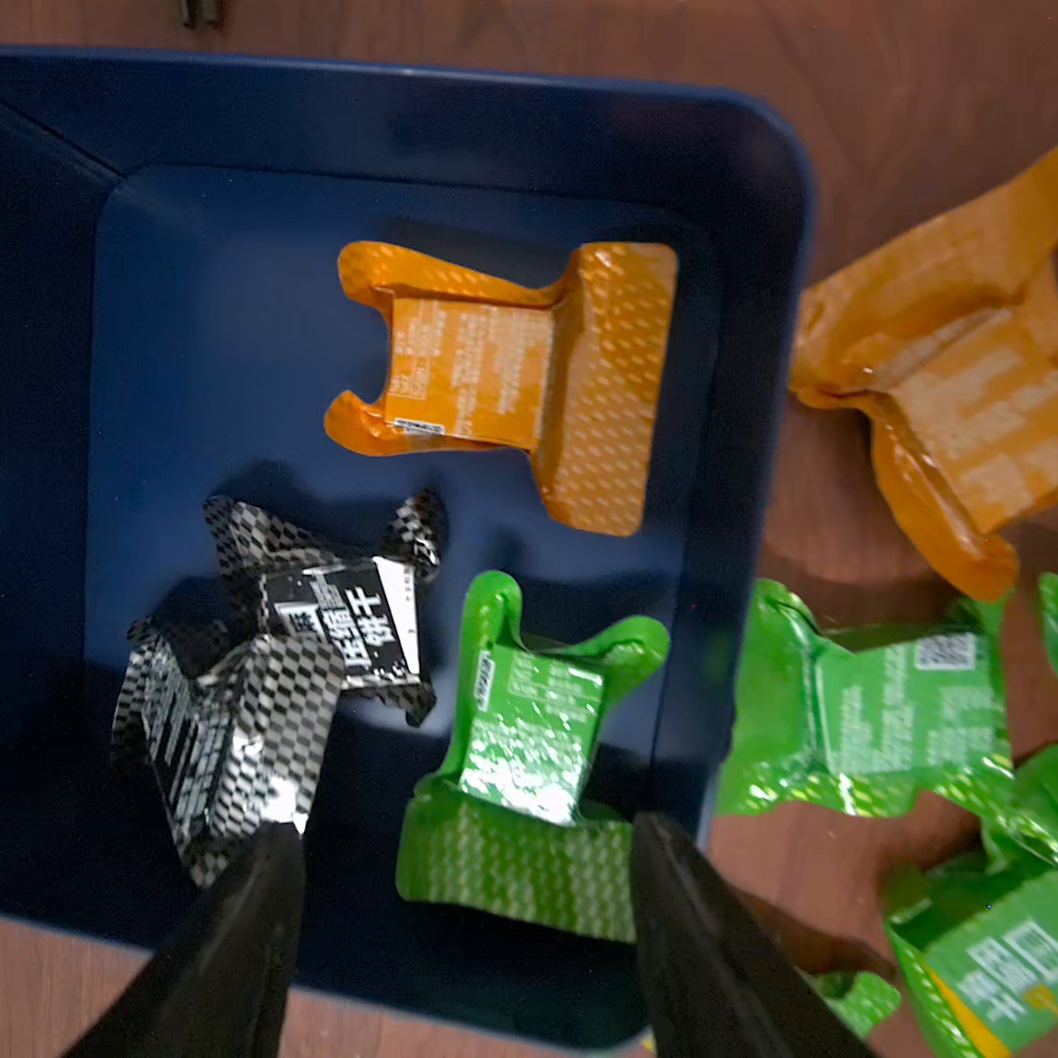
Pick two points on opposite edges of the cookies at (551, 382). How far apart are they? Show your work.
Real size ≈ 7.0 cm
Endpoints: (389, 369), (659, 391)
Apparent size = √((659 - 389)² + (391 - 369)²) = 271 px
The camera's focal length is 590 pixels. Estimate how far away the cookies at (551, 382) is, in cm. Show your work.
Depth = focal length · real size / apparent size = 590 · 7.0 / 271 = 15.2 cm
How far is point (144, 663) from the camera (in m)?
0.176
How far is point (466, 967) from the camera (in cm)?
14.3
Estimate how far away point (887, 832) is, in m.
0.174
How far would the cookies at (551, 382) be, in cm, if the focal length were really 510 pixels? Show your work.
Depth = focal length · real size / apparent size = 510 · 7.0 / 271 = 13.2 cm
